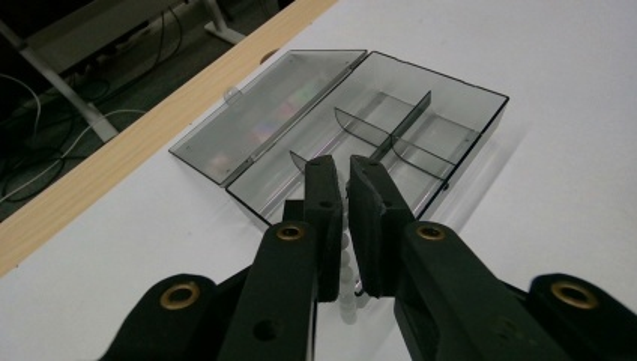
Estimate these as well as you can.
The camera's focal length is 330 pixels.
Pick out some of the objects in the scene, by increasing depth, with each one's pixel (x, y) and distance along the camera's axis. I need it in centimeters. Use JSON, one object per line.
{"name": "clear plastic compartment box", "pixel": [425, 127], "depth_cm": 29.0}
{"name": "black cable", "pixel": [62, 161], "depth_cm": 124.6}
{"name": "black cable", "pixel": [23, 158], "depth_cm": 128.3}

